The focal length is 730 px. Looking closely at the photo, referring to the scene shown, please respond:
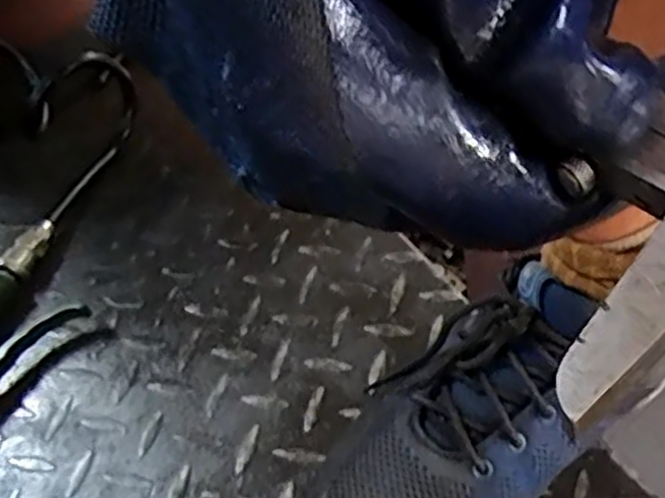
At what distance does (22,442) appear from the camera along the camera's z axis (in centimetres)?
44.4

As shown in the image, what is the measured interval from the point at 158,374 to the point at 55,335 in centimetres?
7.8

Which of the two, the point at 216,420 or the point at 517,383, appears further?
the point at 216,420

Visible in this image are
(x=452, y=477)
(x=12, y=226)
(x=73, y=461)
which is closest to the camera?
(x=452, y=477)

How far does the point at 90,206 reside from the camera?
58.1 cm

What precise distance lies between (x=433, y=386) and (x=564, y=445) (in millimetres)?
67

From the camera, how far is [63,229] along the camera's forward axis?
56.5 cm

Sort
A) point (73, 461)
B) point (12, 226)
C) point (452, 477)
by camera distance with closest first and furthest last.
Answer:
1. point (452, 477)
2. point (73, 461)
3. point (12, 226)

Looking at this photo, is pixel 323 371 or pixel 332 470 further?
pixel 323 371

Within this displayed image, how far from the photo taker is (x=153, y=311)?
0.499m

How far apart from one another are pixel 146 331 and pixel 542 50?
409 millimetres

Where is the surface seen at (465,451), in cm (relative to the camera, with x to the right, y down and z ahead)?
(6.0, 9.1, 31.8)

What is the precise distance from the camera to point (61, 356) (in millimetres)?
490

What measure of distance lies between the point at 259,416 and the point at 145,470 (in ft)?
0.222

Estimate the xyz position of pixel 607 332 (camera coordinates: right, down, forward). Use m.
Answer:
(0.040, 0.012, 0.102)

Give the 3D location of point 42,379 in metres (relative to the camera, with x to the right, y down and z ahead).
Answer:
(-0.178, 0.083, 0.477)

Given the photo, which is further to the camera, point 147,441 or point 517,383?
point 147,441

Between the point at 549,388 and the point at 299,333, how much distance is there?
0.188m

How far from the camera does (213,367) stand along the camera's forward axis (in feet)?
1.499

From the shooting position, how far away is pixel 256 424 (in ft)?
1.386

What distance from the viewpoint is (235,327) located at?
0.476 meters

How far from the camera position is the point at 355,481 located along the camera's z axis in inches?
13.02

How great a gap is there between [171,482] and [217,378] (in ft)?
0.225
